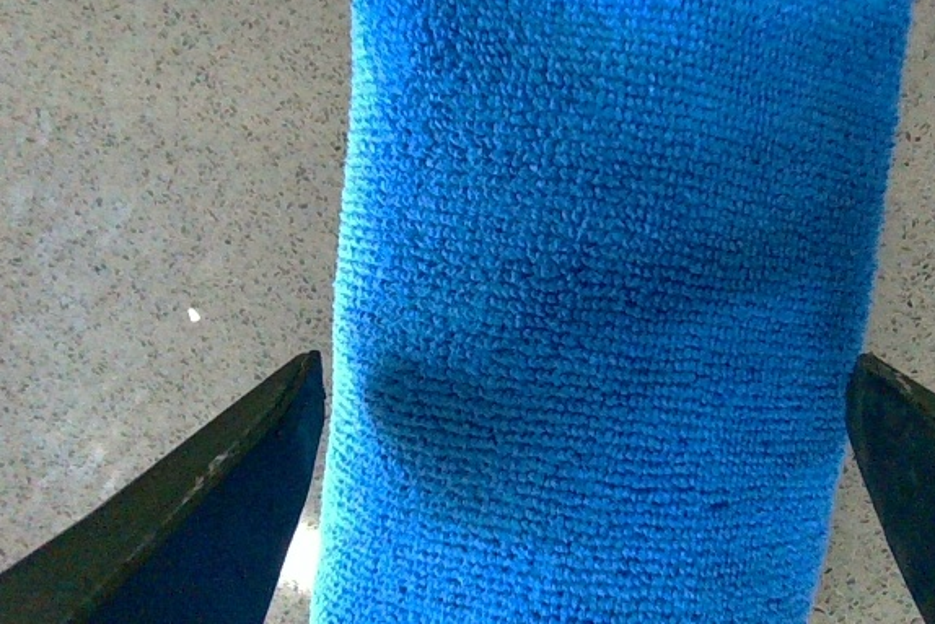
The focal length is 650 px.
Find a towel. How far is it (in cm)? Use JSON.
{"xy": [627, 49], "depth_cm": 9.0}
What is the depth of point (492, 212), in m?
0.091
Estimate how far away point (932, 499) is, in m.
0.082
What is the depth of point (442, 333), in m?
0.093
